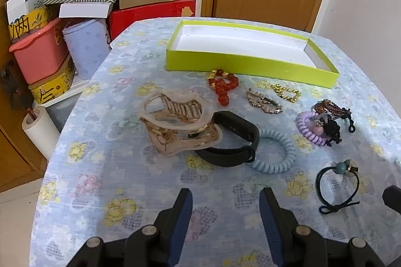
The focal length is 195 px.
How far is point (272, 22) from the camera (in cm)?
109.0
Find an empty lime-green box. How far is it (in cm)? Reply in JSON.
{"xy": [250, 64], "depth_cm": 26.3}
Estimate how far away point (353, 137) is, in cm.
22.7
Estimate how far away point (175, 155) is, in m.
0.178
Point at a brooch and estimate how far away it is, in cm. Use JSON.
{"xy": [263, 103], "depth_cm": 23.9}
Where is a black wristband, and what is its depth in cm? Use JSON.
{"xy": [230, 141], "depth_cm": 19.6}
